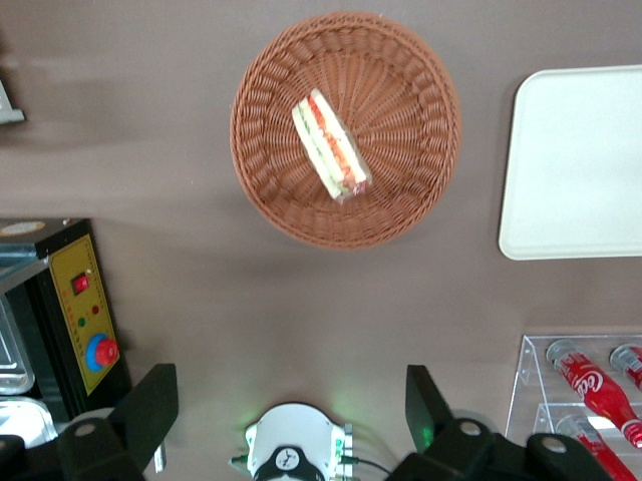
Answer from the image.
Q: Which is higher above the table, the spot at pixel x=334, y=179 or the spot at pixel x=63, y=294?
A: spot at pixel x=334, y=179
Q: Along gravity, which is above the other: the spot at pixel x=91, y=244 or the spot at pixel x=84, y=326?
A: spot at pixel x=84, y=326
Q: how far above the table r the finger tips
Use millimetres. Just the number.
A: 431
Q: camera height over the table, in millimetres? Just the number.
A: 564
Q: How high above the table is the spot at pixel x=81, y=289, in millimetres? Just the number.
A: 65
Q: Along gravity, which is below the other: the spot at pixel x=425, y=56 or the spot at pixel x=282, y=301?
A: spot at pixel x=282, y=301
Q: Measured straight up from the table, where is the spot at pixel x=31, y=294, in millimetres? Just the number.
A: 138
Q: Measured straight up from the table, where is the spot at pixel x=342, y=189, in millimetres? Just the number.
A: 127
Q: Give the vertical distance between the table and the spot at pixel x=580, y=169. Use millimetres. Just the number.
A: 0
